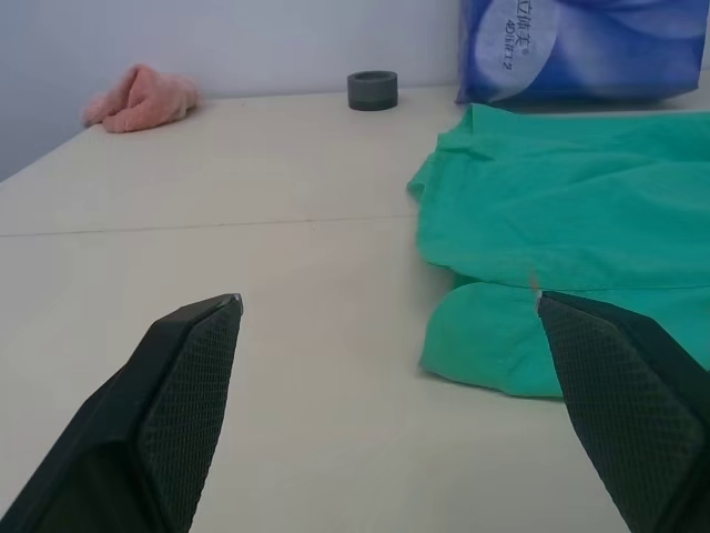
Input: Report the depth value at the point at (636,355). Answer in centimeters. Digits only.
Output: 7
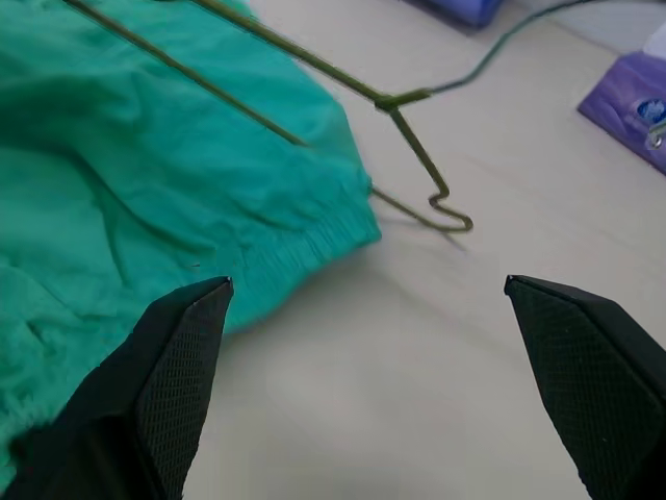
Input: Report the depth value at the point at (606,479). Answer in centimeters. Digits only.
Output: 7
